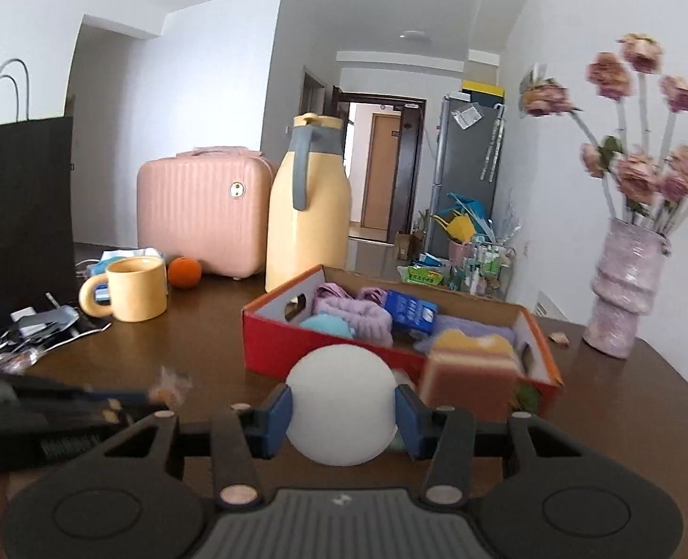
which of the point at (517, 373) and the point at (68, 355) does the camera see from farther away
The point at (68, 355).
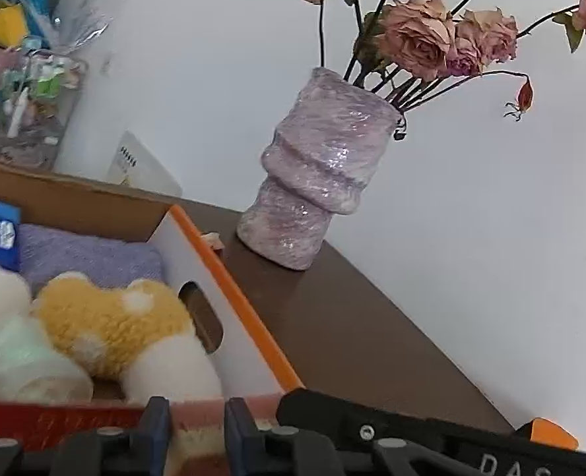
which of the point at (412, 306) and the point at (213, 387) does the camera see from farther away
The point at (412, 306).
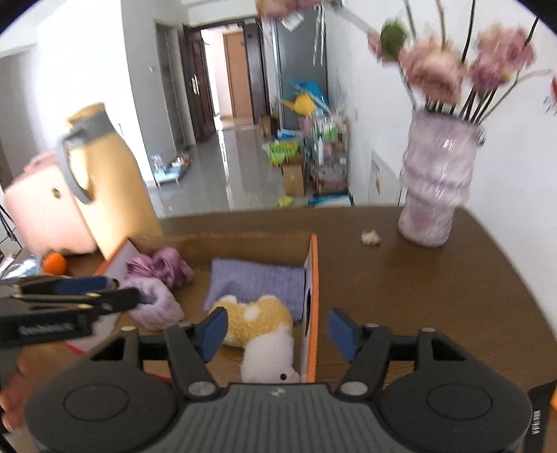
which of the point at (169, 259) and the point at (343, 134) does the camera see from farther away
The point at (343, 134).
